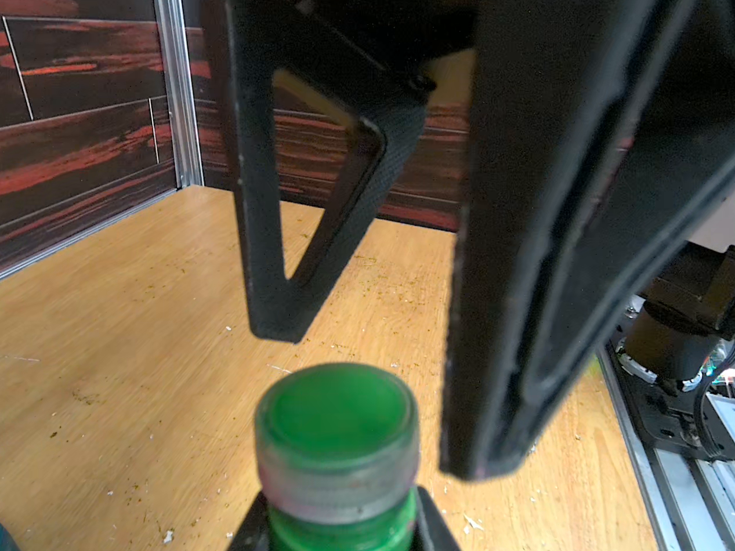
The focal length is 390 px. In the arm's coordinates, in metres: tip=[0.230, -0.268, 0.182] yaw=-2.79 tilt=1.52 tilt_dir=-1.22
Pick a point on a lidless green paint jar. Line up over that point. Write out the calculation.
Lidless green paint jar: pixel (349, 442)
Spot straight below the gripper: (335, 503)
Offset right in the image ≈ 0.001 m
Offset up in the image ≈ -0.012 m, ignoring height (the point only appears above the landing spot because of the viewpoint)
Image right, in the arm's axes = (cos(yaw), sin(yaw)) = (cos(-2.79), sin(-2.79)) = (-0.939, -0.344)
Image up, in the arm's axes = (-sin(yaw), cos(yaw)) = (0.344, -0.939)
Move = offset right · image right + offset up · image up = 0.001 · (-0.939, -0.344) + (-0.012) · (0.344, -0.939) = (-0.005, 0.011) m
Goal = tip + move = (0.230, -0.268) + (-0.005, 0.011) = (0.225, -0.257) m
Length of the move = √((-0.005)² + 0.011²) = 0.012 m
Already lined up (within 0.02 m)? 0.012 < 0.02, so yes
